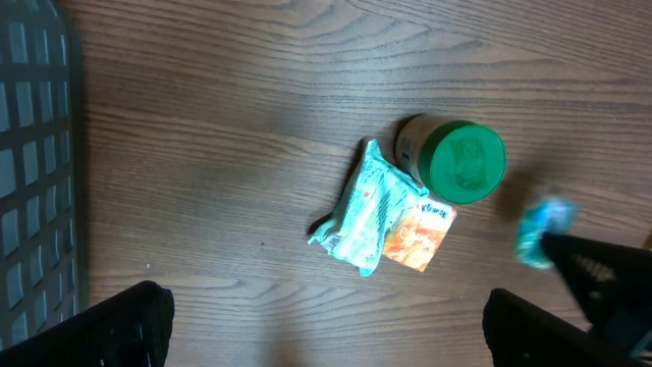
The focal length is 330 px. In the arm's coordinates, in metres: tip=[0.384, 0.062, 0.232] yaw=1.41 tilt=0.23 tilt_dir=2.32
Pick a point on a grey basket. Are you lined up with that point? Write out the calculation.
Grey basket: at (44, 291)
Spot straight below the gripper: (291, 152)
Offset right in the image ≈ -0.182 m
Offset up in the image ≈ -0.079 m
Image right, in the arm's axes = (cos(yaw), sin(yaw)) = (cos(1.41), sin(1.41)) = (0.160, 0.987)
Image up, in the arm's axes = (-sin(yaw), cos(yaw)) = (-0.987, 0.160)
Move = offset right × image right + offset up × image up = -0.182 × (0.160, 0.987) + (-0.079) × (-0.987, 0.160) = (0.049, -0.192) m
New position = tip + move = (0.384, 0.062) + (0.049, -0.192) = (0.433, -0.130) m
Length of the move = √(0.049² + (-0.192)²) = 0.198 m
Lined up (within 0.02 m)? 0.198 ≥ 0.02, so no
